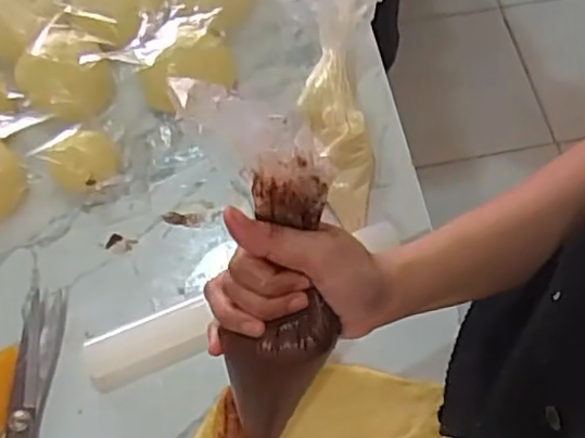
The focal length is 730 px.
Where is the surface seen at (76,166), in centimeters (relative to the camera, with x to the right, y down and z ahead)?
(-15.6, -3.8, 54.7)

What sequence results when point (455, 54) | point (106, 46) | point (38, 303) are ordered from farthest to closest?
point (455, 54)
point (106, 46)
point (38, 303)

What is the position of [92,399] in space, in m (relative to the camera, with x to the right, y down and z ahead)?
(-0.130, 0.118, 0.483)

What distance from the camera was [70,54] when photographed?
0.57m

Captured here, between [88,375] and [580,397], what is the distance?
0.32 meters

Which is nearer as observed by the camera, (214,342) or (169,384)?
(214,342)

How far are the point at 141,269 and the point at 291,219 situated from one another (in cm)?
20.0

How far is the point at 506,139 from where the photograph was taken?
63.03 inches

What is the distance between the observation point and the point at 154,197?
21.79 inches

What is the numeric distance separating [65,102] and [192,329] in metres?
0.20

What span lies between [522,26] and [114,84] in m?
1.45

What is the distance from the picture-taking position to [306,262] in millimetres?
356

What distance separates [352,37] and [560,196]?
0.24m

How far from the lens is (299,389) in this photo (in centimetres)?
39.6

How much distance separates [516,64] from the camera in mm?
1728

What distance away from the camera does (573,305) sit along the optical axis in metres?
0.29

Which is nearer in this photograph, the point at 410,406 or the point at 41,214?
the point at 410,406

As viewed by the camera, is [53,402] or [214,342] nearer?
[214,342]

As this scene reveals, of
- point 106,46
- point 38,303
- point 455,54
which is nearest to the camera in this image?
point 38,303

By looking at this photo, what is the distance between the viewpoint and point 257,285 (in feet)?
1.20

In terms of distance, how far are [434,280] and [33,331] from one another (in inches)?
11.01

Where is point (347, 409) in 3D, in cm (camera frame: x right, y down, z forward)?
(3.6, 12.5, 47.0)

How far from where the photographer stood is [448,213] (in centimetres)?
147.6
